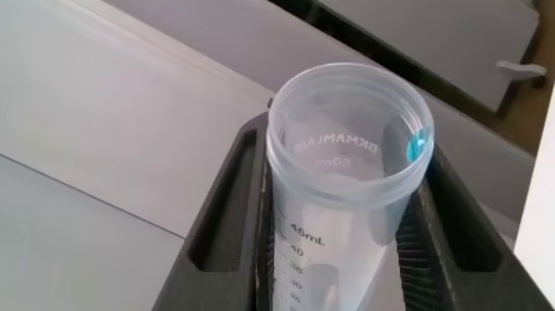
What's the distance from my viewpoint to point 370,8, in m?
about 1.52 m
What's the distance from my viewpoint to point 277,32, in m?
about 1.08 m
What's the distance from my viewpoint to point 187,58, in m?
about 0.88 m
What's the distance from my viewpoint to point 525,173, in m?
about 1.21 m
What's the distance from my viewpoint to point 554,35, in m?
about 1.59 m
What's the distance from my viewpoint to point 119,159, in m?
about 1.01 m
